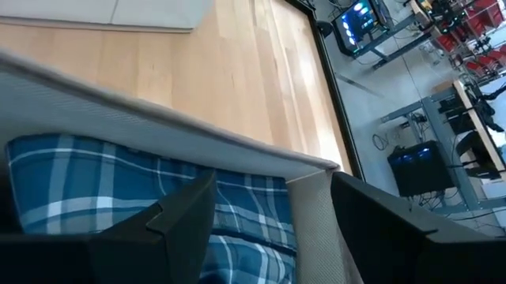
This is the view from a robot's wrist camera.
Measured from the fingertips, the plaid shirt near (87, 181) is 8.7 centimetres away.
